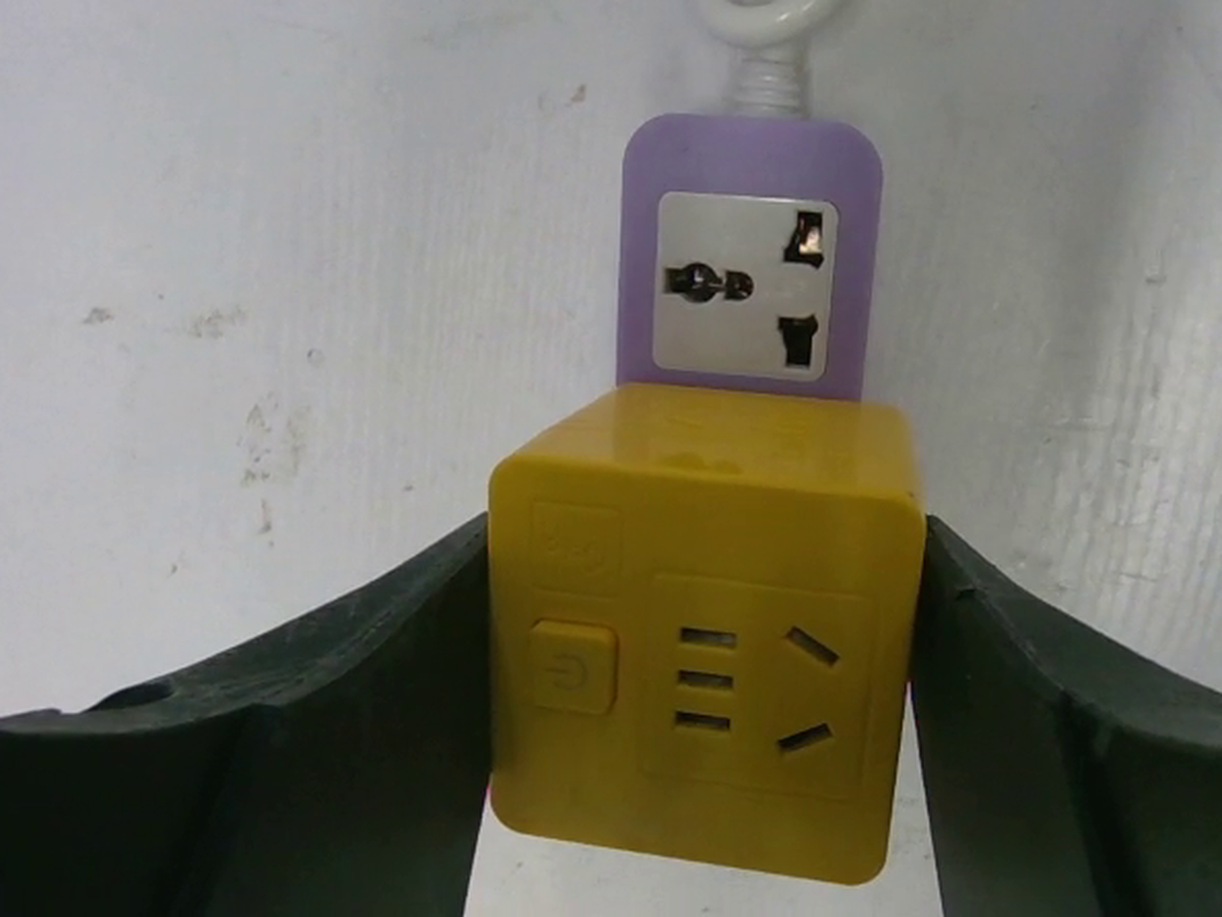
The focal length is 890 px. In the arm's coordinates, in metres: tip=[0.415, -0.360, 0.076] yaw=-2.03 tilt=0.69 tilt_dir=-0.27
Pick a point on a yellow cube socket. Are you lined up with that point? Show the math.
Yellow cube socket: pixel (697, 711)
Spot straight below the gripper: (710, 534)
Gap right in the picture ≈ 0.004 m
Gap up in the picture ≈ -0.015 m
Picture right, in the arm's axes = (cos(yaw), sin(yaw)) = (cos(-2.03), sin(-2.03)) = (-0.443, -0.896)
Picture up, in the arm's axes = (-sin(yaw), cos(yaw)) = (0.896, -0.443)
Move = gap right * picture right + gap up * picture up = 0.004 * (-0.443, -0.896) + (-0.015) * (0.896, -0.443) = (-0.015, 0.003) m
Target = tip + move = (0.415, -0.360) + (-0.015, 0.003) = (0.400, -0.357) m
Distance to move = sqrt((-0.015)^2 + 0.003^2) = 0.015 m
Lined up (within 0.02 m)? 0.015 < 0.02, so yes
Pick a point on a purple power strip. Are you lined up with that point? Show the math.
Purple power strip: pixel (747, 157)
Spot straight below the gripper: (710, 534)
Gap right in the picture ≈ 0.001 m
Gap up in the picture ≈ 0.063 m
Picture right, in the arm's axes = (cos(yaw), sin(yaw)) = (cos(-2.03), sin(-2.03)) = (-0.443, -0.896)
Picture up, in the arm's axes = (-sin(yaw), cos(yaw)) = (0.896, -0.443)
Move = gap right * picture right + gap up * picture up = 0.001 * (-0.443, -0.896) + 0.063 * (0.896, -0.443) = (0.056, -0.029) m
Target = tip + move = (0.415, -0.360) + (0.056, -0.029) = (0.471, -0.389) m
Distance to move = sqrt(0.056^2 + (-0.029)^2) = 0.063 m
Lined up (within 0.02 m)? 0.063 >= 0.02, so no
